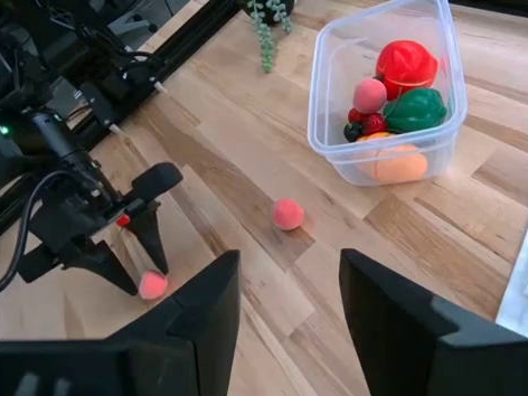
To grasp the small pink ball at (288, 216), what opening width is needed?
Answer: 3.0 centimeters
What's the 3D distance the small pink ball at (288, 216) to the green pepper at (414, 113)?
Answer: 14.9 centimeters
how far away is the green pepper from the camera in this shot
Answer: 32.5 centimeters
